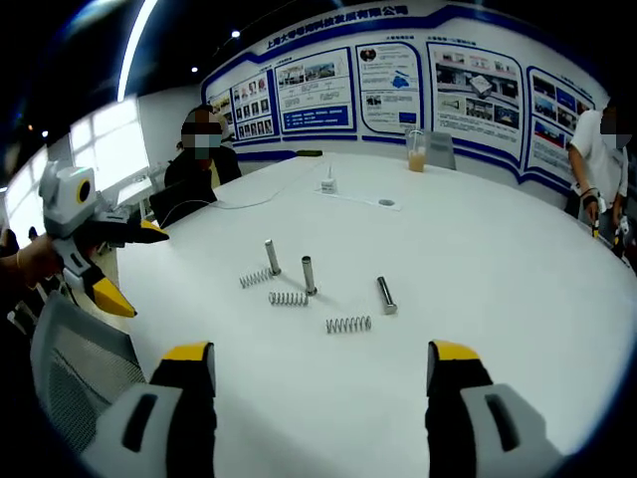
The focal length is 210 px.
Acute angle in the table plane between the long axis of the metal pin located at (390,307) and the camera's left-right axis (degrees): 85
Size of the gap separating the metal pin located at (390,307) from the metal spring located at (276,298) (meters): 0.096
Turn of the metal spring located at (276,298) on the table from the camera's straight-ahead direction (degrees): 83
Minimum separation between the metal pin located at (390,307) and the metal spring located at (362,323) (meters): 0.022
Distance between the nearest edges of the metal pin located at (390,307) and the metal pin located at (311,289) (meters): 0.082
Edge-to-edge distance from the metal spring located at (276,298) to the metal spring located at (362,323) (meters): 0.042
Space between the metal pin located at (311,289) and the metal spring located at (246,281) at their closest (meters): 0.068
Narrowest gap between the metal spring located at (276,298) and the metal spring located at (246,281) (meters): 0.044
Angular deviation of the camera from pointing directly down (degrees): 58
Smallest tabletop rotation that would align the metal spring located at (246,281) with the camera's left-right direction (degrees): 31
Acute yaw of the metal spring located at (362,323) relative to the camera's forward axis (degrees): 90
